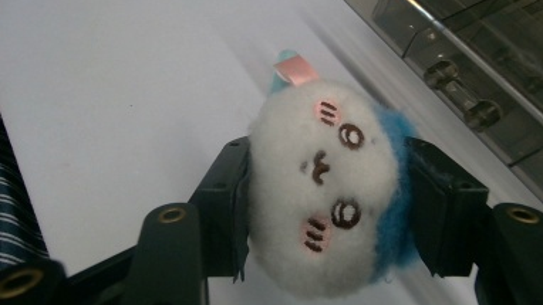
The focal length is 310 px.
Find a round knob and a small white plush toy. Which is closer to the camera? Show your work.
Round knob: pixel (478, 115), depth ≈ 12.8 cm
Small white plush toy: pixel (323, 182), depth ≈ 6.6 cm
Comparison: 6.6 < 12.8
Closer: small white plush toy
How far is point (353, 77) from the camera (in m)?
0.235
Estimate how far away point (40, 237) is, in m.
0.151
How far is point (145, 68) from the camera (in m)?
0.206
